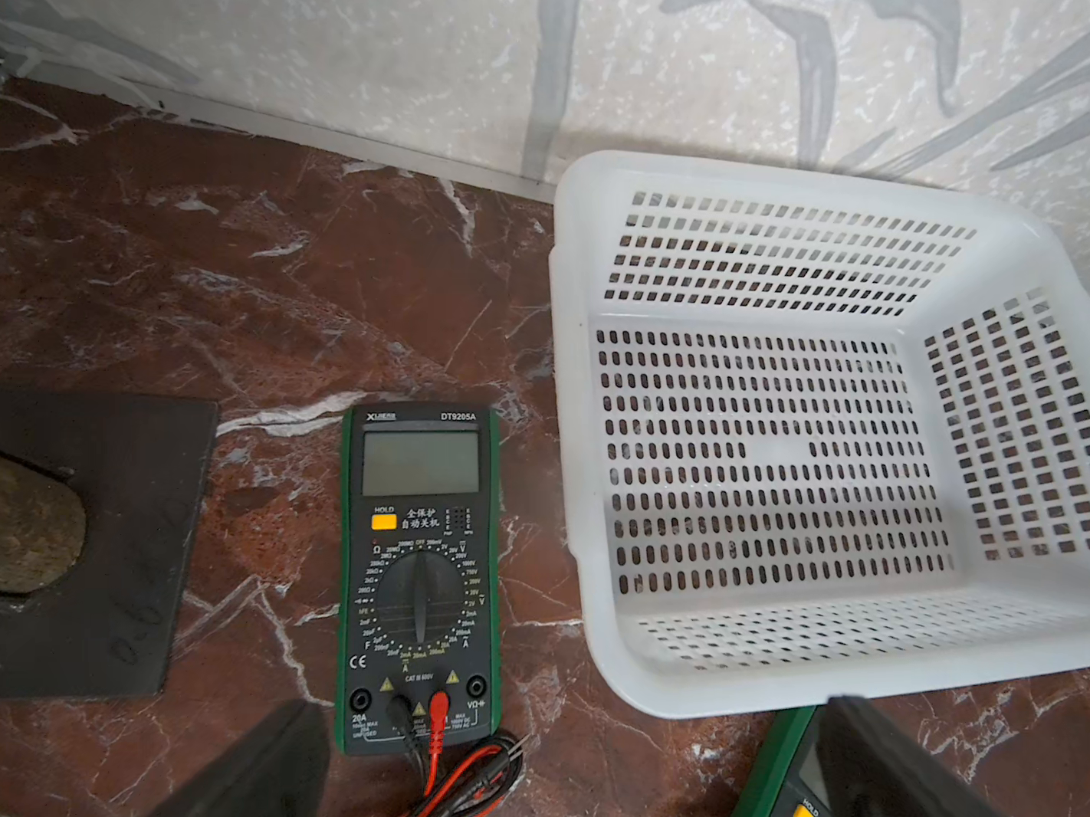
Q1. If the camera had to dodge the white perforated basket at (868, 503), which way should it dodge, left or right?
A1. Left.

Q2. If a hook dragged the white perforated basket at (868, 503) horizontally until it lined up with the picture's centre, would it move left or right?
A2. Left.

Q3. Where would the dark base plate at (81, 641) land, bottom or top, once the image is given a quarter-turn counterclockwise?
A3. Bottom.

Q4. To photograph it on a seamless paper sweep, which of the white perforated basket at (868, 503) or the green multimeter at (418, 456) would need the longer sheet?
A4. The white perforated basket.

